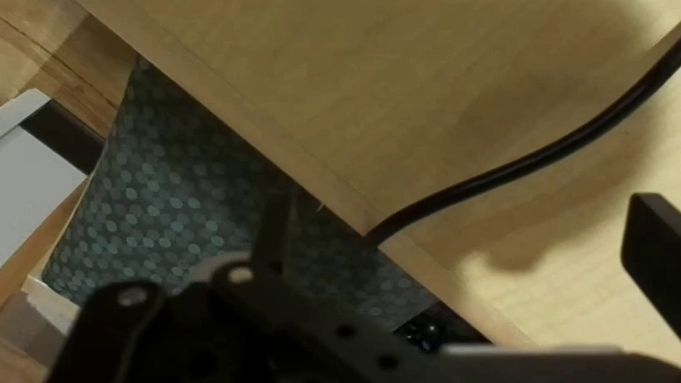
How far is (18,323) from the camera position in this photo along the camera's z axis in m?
0.82

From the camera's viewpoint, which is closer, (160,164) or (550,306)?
(550,306)

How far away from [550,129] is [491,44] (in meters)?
0.05

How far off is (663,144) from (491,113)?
0.07 meters

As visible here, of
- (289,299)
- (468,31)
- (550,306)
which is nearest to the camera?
(289,299)

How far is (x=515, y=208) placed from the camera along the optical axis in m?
0.29

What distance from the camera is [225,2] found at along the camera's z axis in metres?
0.25

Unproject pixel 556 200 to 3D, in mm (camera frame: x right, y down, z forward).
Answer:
(100, 4, 281)

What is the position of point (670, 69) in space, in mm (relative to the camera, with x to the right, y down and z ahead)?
(133, -49, 242)

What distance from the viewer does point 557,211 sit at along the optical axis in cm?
28.4

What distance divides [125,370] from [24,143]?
1164mm

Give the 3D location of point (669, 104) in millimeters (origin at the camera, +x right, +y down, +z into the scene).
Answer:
(138, -37, 252)

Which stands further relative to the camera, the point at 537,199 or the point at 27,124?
the point at 27,124

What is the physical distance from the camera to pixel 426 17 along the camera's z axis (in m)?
0.24

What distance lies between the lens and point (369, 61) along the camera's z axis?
0.846 ft

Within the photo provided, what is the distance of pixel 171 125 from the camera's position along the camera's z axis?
2.037 ft

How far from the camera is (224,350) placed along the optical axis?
11.7cm

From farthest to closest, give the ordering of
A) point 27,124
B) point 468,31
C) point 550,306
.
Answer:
point 27,124
point 550,306
point 468,31

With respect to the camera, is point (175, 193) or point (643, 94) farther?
point (175, 193)

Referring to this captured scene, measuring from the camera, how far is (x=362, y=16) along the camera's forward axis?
24.8 centimetres

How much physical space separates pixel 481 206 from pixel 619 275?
7.8 centimetres

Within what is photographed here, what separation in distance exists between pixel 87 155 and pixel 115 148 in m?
0.59

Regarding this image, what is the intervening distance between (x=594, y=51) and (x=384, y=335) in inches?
7.74
